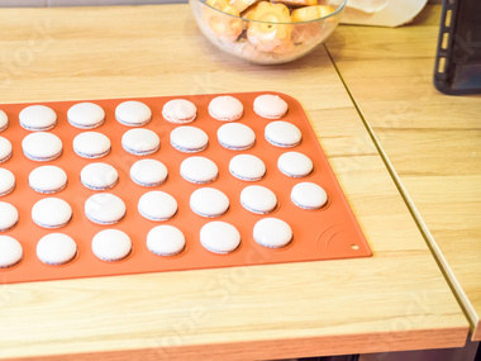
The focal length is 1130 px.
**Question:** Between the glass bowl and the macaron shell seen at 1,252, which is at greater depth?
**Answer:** The glass bowl.

